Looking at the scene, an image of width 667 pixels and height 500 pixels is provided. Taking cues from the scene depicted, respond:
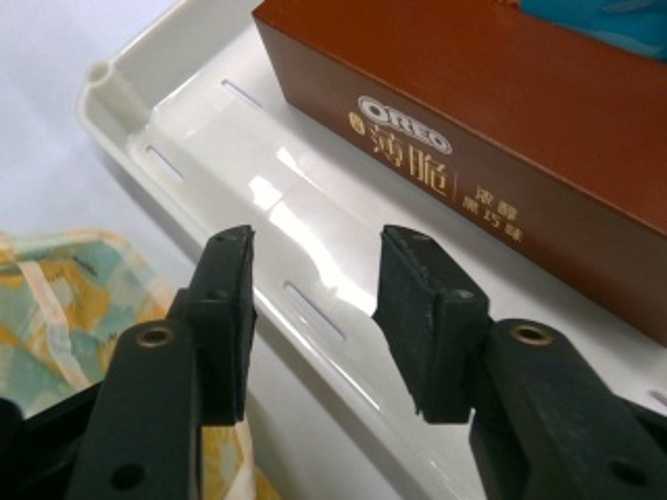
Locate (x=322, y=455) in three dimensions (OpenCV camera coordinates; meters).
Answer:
(-0.004, 0.073, 0.162)

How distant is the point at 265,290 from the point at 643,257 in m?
0.128

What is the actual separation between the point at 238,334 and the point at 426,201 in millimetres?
134

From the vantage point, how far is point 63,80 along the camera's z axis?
281mm

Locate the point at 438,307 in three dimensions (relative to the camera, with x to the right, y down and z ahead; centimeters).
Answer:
(1.7, 1.0, 7.7)

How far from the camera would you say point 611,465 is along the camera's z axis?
52mm

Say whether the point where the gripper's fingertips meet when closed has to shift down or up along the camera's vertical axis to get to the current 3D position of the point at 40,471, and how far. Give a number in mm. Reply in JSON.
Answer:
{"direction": "down", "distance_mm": 23}

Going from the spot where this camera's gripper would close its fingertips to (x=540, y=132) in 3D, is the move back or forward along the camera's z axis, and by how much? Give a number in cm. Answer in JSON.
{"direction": "forward", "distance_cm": 2.3}

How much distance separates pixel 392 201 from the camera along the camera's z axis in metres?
0.197

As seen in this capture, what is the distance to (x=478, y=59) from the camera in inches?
5.93

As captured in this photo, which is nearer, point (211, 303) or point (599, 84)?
point (211, 303)

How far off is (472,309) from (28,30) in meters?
0.384

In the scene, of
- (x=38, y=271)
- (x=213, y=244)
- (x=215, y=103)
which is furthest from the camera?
(x=215, y=103)

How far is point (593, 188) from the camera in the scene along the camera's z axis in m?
0.126

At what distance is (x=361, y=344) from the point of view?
17.4 centimetres

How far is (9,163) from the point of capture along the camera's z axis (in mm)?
258

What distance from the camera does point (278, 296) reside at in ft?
0.617

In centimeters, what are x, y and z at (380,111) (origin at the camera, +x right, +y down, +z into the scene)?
(1.7, -5.1, 16.8)

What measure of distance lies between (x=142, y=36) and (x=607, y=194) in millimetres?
216

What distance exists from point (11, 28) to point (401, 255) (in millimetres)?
382

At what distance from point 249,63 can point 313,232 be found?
0.116 m

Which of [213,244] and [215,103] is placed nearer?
[213,244]

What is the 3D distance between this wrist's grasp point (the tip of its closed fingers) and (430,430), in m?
0.079

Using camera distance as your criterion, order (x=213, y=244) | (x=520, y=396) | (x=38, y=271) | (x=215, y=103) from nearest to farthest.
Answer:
(x=520, y=396) → (x=213, y=244) → (x=38, y=271) → (x=215, y=103)

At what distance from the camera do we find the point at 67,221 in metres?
0.230

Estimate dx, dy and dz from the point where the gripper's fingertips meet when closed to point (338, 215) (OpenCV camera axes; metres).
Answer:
(0.004, -0.021, 0.086)

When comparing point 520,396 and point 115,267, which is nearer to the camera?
point 520,396
